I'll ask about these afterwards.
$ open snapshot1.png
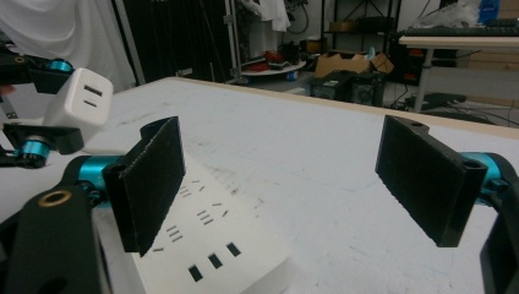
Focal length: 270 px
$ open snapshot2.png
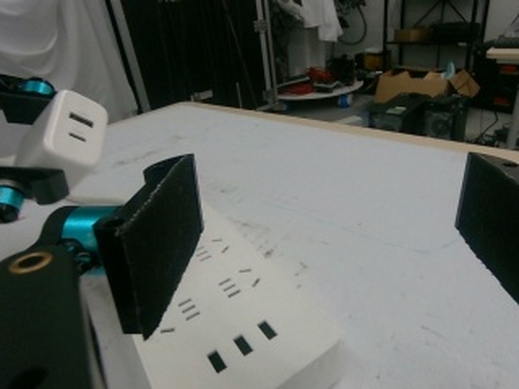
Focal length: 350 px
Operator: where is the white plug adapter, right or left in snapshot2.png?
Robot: left
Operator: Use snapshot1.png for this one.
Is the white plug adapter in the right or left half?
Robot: left
